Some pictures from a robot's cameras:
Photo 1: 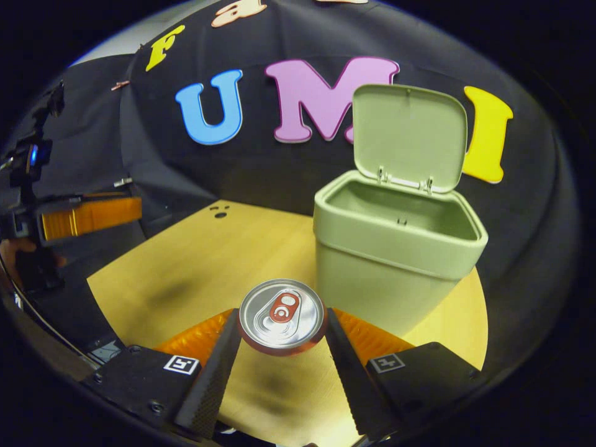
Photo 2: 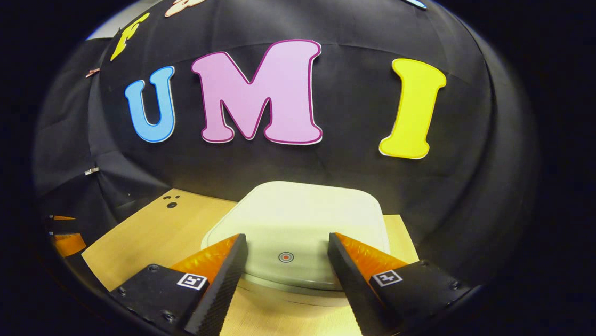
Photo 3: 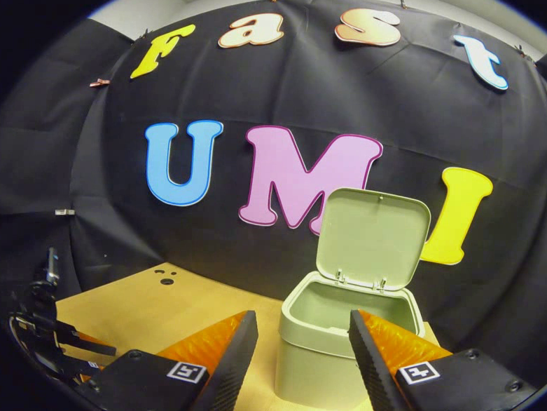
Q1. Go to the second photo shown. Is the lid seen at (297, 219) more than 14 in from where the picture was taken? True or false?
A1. false

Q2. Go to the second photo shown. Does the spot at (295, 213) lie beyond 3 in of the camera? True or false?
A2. true

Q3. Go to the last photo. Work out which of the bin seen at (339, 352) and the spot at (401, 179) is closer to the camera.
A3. the bin seen at (339, 352)

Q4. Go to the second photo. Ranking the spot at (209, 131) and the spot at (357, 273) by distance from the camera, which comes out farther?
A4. the spot at (209, 131)

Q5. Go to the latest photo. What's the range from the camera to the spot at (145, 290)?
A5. 25.1 in

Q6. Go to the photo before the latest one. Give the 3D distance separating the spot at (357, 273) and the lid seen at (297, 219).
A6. 5.0 in

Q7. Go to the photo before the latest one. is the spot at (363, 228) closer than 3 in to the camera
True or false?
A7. false

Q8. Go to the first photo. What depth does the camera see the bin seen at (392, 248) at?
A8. 7.5 in

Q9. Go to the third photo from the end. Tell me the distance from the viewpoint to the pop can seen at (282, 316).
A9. 4.4 in

